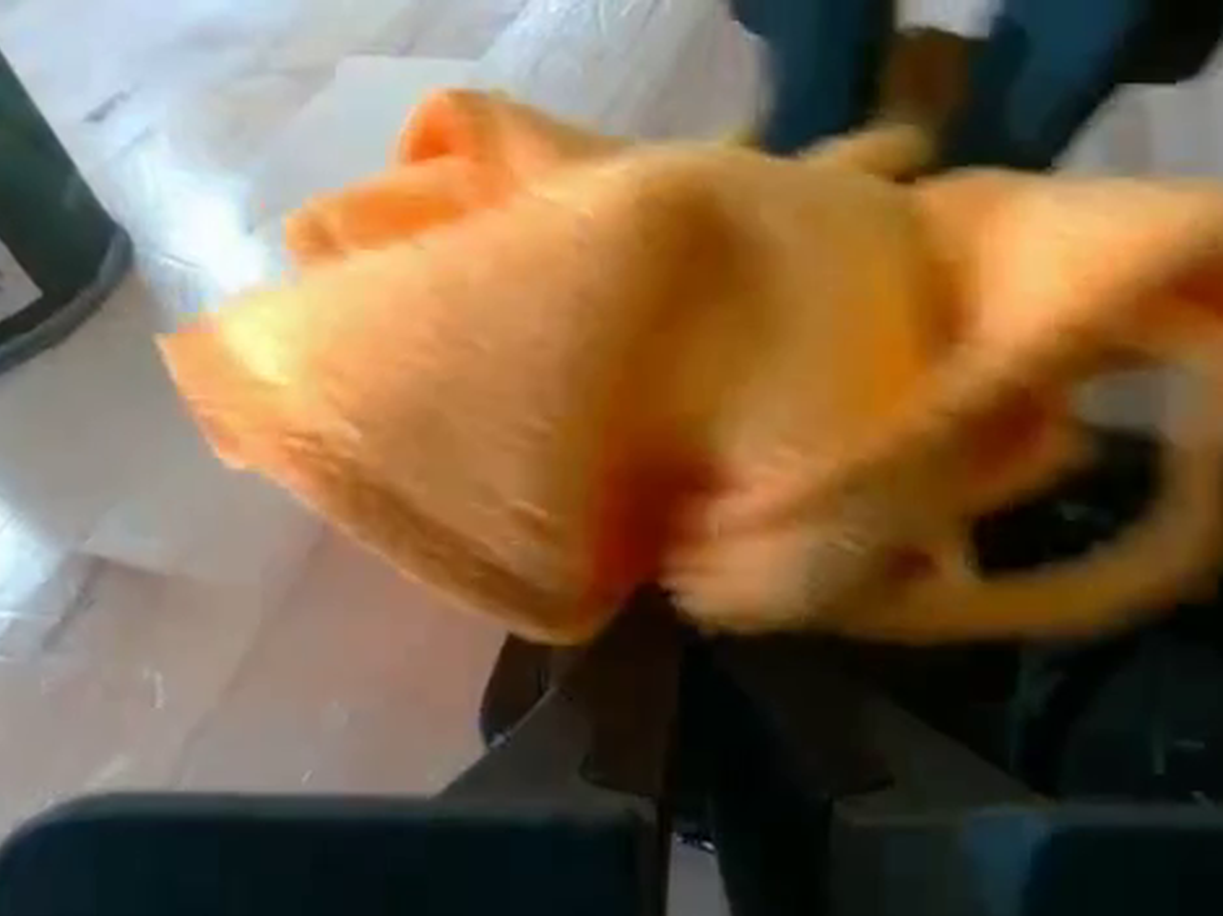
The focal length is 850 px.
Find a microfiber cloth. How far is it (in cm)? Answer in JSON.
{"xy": [688, 365], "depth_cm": 8.8}
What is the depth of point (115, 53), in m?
0.276
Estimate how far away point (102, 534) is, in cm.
15.0
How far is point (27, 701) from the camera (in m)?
0.131
